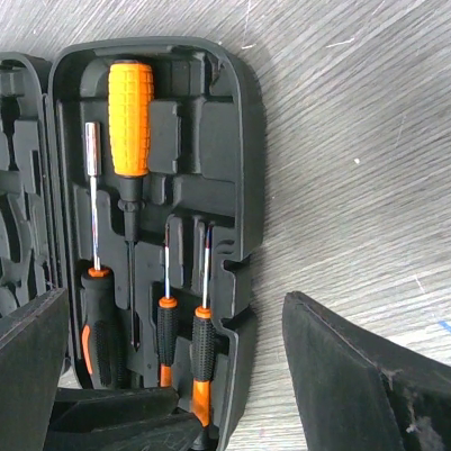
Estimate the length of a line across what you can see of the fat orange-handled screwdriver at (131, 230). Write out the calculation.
Physical size ≈ 18.1 cm
Edge pixels: (131, 61), (131, 340)
Apparent size = 340 - 61 = 279 px
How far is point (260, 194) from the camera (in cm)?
22.6
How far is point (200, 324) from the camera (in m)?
0.249
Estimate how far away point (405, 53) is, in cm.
18.2
